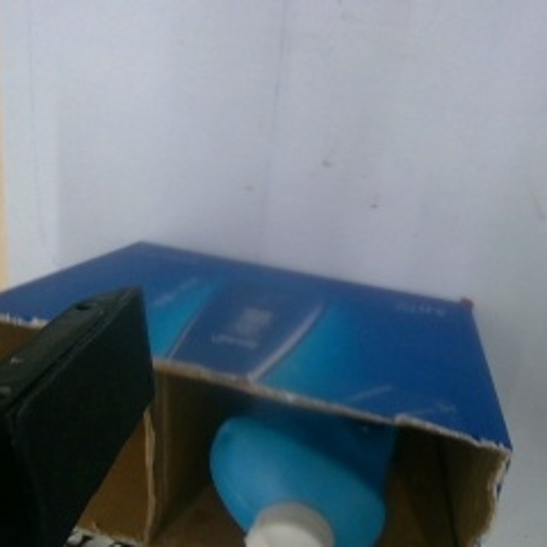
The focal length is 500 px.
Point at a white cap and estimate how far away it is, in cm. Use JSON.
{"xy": [290, 525], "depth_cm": 22.1}
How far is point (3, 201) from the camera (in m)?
0.372
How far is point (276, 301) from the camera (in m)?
0.293
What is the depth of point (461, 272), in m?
0.331
